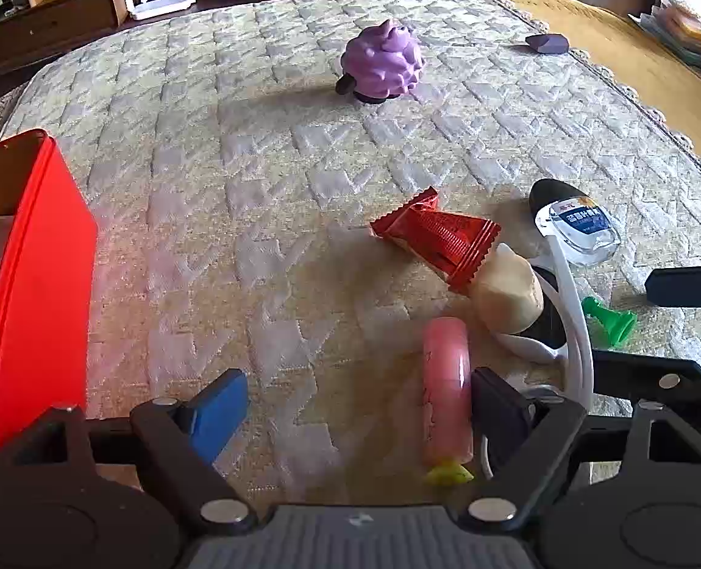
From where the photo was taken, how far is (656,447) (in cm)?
7.5

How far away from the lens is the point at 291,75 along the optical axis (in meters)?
0.31

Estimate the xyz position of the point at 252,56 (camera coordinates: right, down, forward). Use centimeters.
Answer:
(-8.1, -18.5, 33.3)

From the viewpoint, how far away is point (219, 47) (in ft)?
1.14

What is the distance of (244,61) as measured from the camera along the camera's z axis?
0.33 metres

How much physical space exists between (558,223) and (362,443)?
0.432 feet

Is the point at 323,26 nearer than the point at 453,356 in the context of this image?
No

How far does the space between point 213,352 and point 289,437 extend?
47mm

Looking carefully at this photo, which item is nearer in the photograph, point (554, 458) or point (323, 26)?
point (554, 458)

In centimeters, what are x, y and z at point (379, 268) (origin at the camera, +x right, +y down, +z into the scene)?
(1.3, -0.7, 19.8)

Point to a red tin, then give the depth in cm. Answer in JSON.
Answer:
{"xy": [32, 289], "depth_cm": 13.6}

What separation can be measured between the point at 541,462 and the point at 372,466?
0.277 ft

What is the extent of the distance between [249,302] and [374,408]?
6.9 centimetres

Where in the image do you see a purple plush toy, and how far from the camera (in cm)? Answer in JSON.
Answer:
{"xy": [381, 63], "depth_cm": 25.0}

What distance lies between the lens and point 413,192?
22.9cm

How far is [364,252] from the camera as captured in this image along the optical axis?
20.4 cm

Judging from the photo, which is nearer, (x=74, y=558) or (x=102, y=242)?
(x=74, y=558)

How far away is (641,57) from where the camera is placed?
372mm

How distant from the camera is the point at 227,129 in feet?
0.88
